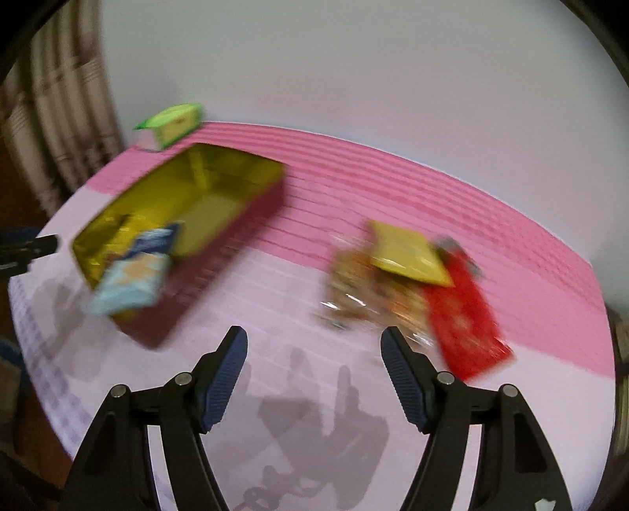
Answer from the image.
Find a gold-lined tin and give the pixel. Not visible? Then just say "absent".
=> (220, 184)
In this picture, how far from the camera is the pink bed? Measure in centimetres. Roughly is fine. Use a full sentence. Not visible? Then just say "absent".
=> absent
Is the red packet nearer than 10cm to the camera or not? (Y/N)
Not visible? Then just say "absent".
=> N
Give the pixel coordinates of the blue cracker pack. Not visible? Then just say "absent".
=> (133, 275)
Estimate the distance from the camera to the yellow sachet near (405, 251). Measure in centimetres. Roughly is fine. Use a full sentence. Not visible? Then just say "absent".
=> The z-distance from the camera to the yellow sachet near (405, 251) is 21cm.
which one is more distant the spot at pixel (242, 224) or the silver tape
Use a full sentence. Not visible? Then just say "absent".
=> absent
